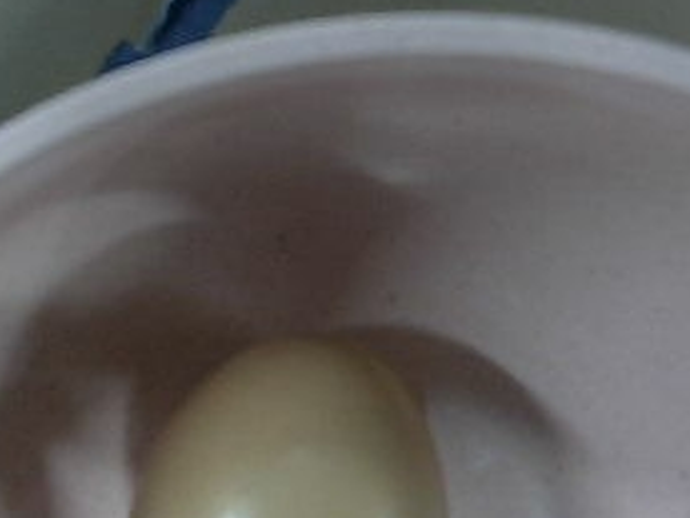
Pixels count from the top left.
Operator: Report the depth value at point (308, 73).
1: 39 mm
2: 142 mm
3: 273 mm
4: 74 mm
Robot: 2: 142 mm
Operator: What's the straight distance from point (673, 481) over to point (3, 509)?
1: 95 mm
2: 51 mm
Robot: 1: 95 mm
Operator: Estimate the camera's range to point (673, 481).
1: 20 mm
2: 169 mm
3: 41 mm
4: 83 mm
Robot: 2: 169 mm
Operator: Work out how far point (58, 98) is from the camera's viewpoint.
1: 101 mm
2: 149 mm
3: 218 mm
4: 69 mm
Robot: 2: 149 mm
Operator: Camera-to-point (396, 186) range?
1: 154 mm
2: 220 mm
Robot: 1: 154 mm
